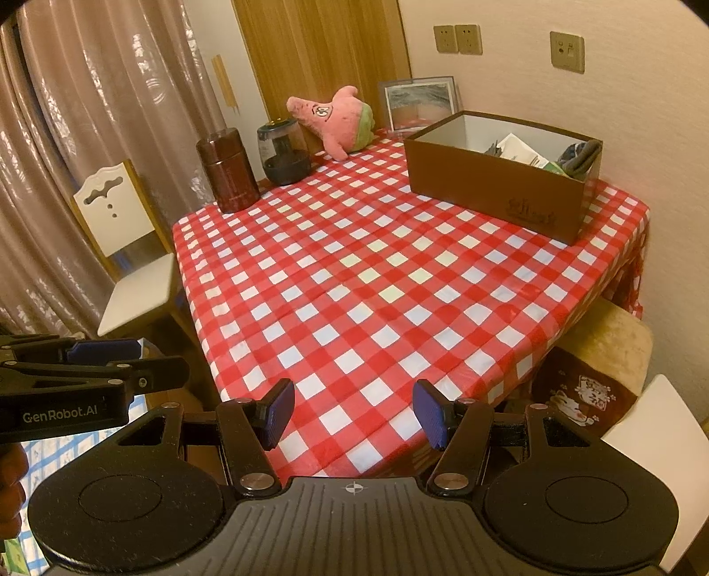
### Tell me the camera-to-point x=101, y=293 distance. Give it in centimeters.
147 cm.

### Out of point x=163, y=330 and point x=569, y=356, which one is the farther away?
Point x=163, y=330.

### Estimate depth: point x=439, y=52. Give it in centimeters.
74 cm.

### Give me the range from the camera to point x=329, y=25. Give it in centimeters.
68 cm.

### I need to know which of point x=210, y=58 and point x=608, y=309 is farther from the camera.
Point x=210, y=58.

